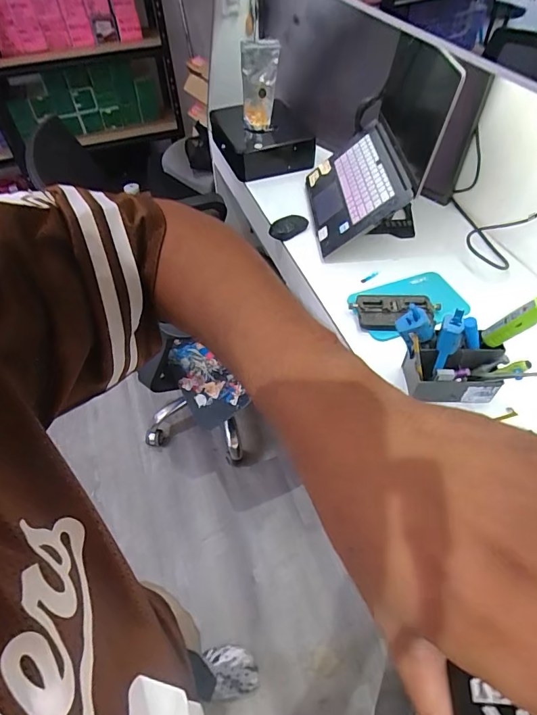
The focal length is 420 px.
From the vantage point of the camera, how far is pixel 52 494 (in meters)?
0.234

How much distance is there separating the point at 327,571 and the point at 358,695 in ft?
0.958

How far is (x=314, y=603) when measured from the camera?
1207mm

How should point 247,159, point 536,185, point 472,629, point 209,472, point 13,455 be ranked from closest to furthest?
point 472,629 → point 13,455 → point 536,185 → point 247,159 → point 209,472

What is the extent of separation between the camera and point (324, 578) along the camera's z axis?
1234 millimetres

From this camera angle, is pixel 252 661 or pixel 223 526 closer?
pixel 252 661

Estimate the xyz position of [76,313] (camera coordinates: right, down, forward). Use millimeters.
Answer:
(-119, -27, 262)

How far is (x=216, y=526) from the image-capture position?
1.361 meters

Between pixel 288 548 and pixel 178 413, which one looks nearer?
pixel 288 548

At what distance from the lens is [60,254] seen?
9.91 inches

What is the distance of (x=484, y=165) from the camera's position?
98.7 centimetres

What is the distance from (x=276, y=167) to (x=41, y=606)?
1.124 meters

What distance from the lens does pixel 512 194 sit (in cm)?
95.2

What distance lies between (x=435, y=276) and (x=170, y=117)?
3.968 feet

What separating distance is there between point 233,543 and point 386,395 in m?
1.298

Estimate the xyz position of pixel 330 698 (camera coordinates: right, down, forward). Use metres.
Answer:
(0.160, 0.883, 1.097)

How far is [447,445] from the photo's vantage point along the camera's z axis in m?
0.153

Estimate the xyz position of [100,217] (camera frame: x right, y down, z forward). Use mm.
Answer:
(-106, -89, 268)

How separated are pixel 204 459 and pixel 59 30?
1437 millimetres

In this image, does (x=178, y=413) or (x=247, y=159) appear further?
(x=178, y=413)

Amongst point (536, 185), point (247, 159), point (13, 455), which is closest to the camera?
point (13, 455)

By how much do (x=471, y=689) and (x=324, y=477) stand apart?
0.087 metres

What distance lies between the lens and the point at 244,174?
1081 mm
